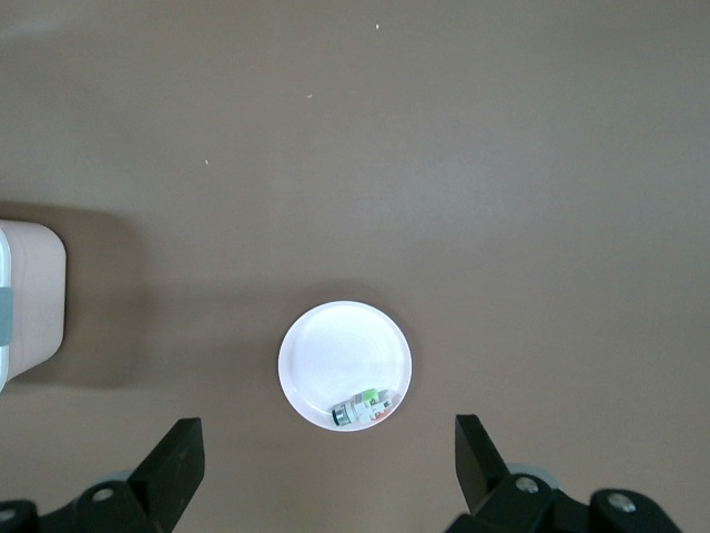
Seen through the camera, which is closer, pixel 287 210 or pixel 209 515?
pixel 287 210

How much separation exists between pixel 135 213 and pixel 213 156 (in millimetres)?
137

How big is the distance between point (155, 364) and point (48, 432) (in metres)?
0.194

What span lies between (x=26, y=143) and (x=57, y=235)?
0.133 m

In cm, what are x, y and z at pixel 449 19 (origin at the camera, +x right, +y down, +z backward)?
(12.4, -33.3, -57.0)

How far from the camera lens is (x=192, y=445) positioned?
0.141 metres

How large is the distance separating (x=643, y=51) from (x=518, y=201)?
257mm

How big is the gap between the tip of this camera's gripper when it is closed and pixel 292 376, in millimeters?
459

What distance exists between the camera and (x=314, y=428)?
62.0cm

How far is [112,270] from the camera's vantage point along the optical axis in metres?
0.605

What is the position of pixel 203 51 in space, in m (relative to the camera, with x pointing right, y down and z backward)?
(-0.209, -0.294, -0.578)

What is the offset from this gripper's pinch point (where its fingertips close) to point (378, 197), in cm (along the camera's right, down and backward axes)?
(4.0, -15.7, -42.7)

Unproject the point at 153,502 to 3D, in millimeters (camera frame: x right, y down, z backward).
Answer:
(-55, 63, -115)

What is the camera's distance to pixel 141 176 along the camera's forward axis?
593mm

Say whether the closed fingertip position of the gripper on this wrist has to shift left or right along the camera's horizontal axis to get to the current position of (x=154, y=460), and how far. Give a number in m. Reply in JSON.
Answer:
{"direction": "left", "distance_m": 0.046}

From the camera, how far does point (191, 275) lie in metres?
0.604

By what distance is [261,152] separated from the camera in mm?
588

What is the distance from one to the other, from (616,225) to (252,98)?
1.740 feet

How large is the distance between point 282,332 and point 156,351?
0.184 m

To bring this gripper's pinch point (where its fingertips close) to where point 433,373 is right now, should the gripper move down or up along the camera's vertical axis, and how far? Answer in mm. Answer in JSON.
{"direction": "down", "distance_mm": 90}

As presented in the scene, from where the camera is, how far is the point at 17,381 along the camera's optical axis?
2.034ft

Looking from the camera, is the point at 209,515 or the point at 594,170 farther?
the point at 209,515

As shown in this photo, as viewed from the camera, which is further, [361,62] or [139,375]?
[139,375]

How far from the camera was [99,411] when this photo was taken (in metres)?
0.623

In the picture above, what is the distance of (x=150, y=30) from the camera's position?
577 millimetres
